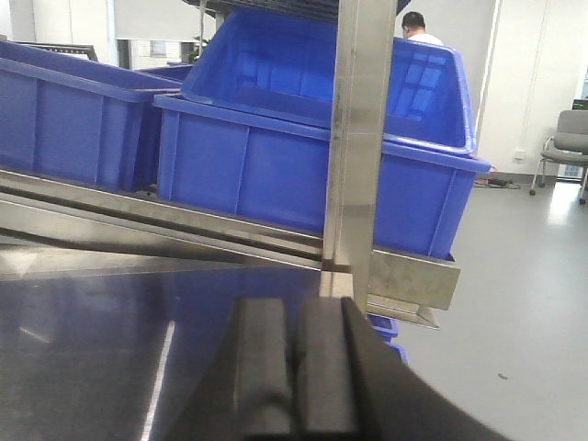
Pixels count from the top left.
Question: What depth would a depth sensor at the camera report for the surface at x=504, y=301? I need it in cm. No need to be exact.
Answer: 192

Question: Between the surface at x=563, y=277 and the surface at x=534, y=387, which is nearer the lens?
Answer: surface at x=534, y=387

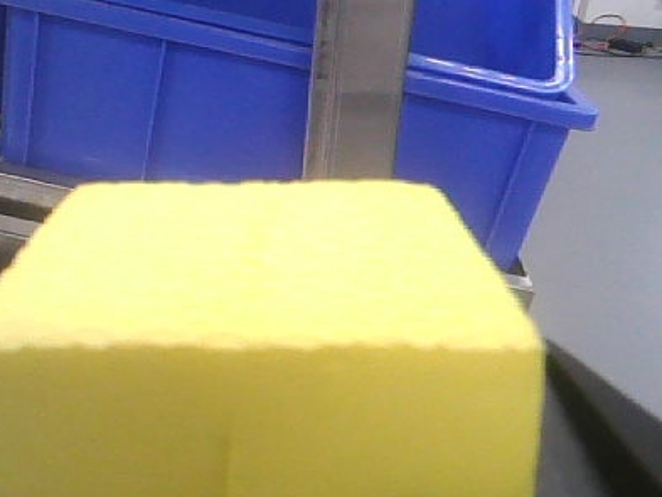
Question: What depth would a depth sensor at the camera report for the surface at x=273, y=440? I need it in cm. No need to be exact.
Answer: 8

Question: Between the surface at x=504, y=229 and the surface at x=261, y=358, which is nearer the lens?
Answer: surface at x=261, y=358

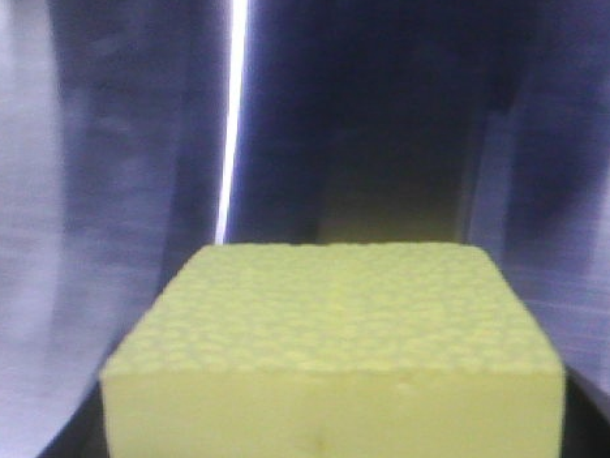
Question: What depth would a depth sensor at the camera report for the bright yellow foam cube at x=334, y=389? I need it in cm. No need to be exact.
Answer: 7

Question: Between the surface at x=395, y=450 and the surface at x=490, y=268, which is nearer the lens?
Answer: surface at x=395, y=450

